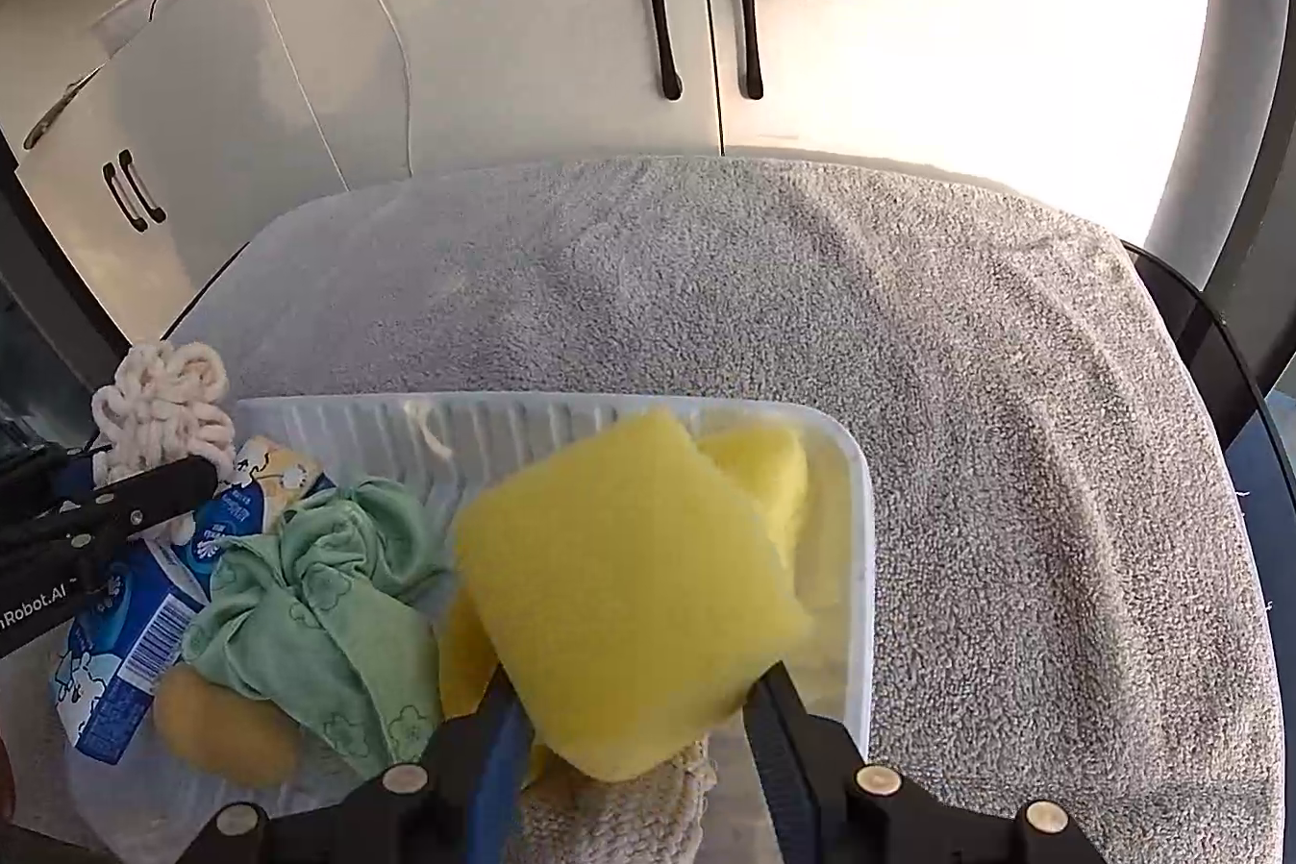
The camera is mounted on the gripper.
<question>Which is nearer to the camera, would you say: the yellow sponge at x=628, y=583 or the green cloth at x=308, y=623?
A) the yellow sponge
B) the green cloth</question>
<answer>A</answer>
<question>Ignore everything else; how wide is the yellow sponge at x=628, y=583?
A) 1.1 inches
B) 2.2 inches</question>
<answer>B</answer>
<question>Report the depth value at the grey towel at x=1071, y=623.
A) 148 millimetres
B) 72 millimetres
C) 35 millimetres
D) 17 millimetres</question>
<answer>A</answer>
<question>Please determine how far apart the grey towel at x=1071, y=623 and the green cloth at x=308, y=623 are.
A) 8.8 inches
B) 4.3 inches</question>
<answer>A</answer>
